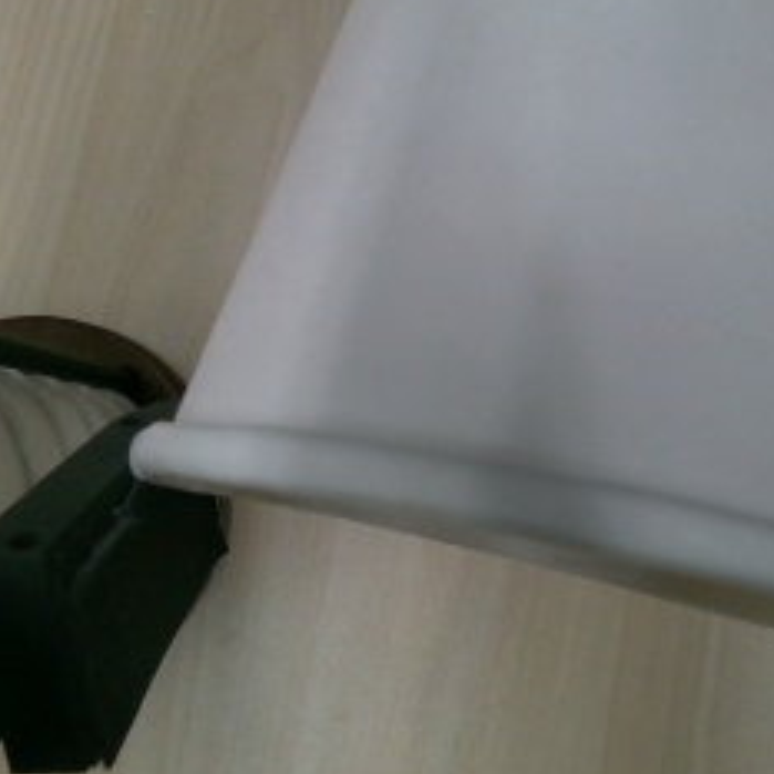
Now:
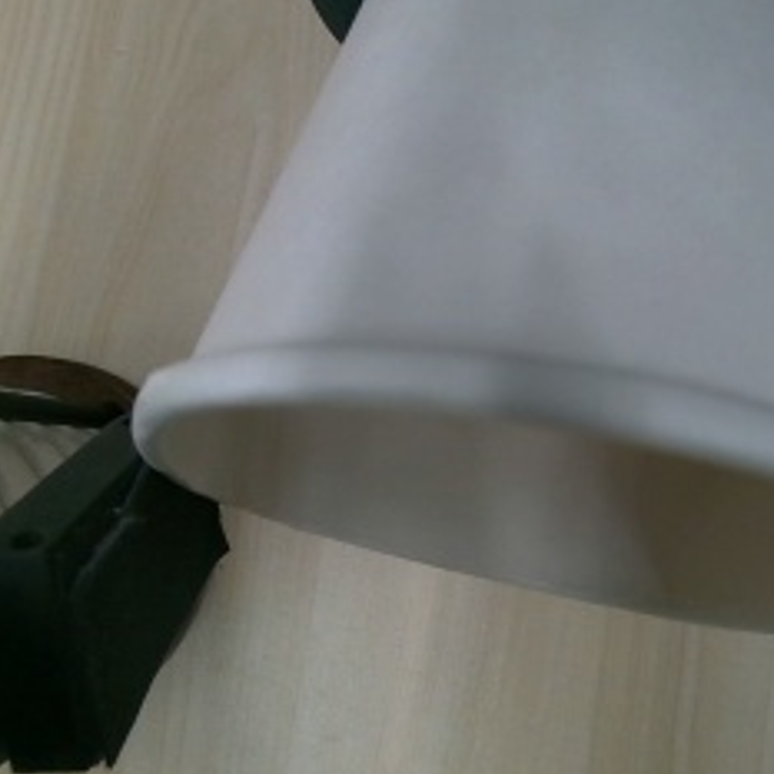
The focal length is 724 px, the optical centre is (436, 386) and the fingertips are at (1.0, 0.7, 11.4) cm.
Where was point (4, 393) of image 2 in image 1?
[24, 344]
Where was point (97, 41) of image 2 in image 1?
[126, 4]
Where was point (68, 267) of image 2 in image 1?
[89, 228]
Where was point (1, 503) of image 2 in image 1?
[19, 457]
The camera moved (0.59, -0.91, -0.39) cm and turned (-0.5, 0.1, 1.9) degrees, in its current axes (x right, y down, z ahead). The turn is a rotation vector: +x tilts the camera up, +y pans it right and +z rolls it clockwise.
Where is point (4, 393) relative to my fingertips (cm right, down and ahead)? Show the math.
Same point in image 1: (24, 344)
Lens distortion: small
Without the rotation = (24, 344) rotated by (0.5, -0.1, -1.9) degrees = (21, 351)
Parallax in y = 351 − 393 = -42 px
Pixels from centre = 351 − 386 = -35 px
Depth = (focal length × move down − pixels from centre × move ahead) ÷ parallax = (724 × (-0.91) − (-35) × (-0.39)) ÷ (-42) = (-658.84 − 13.65) ÷ (-42) = -672.49 ÷ (-42) = 16.0 cm
Right of the camera = (x − centre x) × depth ÷ focal length = (4 − 436) × 16.0 ÷ 724 = -9.5 cm
Down from the camera = (y − centre y) × depth ÷ focal length = (393 − 386) × 16.0 ÷ 724 = 0.2 cm
Offset = (right, down, depth) − fingertips = (-9.5, 0.2, 16.0) − (1.0, 0.7, 11.4) = (-10.5, -0.5, 4.6) cm
Between the fingers? no
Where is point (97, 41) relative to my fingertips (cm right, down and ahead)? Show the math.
Same point in image 1: (126, 4)
Lens distortion: small
Without the rotation = (126, 4) rotated by (0.5, -0.1, -1.9) degrees = (110, 6)
Parallax in y = 6 − 41 = -35 px
Pixels from centre = 6 − 386 = -380 px
Depth = (focal length × move down − pixels from centre × move ahead) ÷ parallax = (724 × (-0.91) − (-380) × (-0.39)) ÷ (-35) = (-658.84 − 148.2) ÷ (-35) = -807.04 ÷ (-35) = 23.1 cm
Right of the camera = (x − centre x) × depth ÷ focal length = (97 − 436) × 23.1 ÷ 724 = -10.8 cm
Down from the camera = (y − centre y) × depth ÷ focal length = (41 − 386) × 23.1 ÷ 724 = -11.0 cm
Offset = (right, down, depth) − fingertips = (-10.8, -11.0, 23.1) − (1.0, 0.7, 11.4) = (-11.8, -11.7, 11.7) cm
Between the fingers? no
